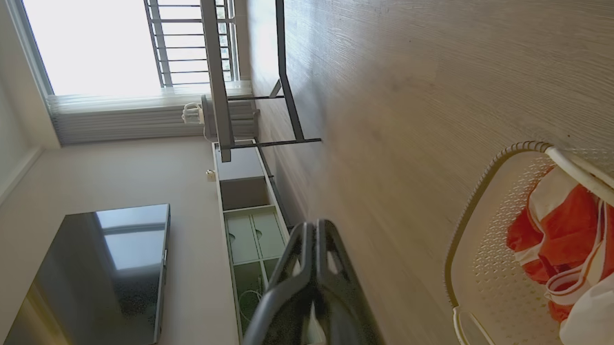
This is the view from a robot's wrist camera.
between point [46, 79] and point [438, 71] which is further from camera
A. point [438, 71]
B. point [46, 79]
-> B
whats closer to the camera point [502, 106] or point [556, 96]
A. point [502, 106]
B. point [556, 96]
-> B
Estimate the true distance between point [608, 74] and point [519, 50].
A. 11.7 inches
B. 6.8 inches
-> B
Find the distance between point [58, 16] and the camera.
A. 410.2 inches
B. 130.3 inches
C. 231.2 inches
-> B
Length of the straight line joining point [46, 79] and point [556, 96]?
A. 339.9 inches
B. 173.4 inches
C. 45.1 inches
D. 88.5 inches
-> B
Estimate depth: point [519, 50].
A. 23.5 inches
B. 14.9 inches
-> A
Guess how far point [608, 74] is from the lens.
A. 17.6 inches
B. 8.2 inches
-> A
